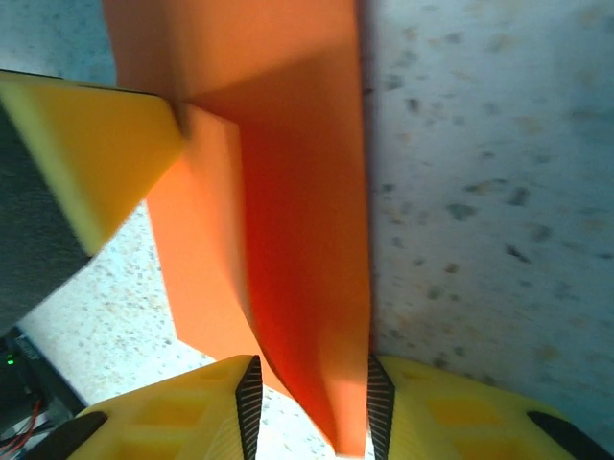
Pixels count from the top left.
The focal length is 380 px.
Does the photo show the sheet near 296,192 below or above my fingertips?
Above
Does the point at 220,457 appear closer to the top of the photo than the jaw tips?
No
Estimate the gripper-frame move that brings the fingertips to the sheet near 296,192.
4 mm left, 42 mm up, 16 mm forward
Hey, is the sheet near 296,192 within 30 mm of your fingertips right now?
No
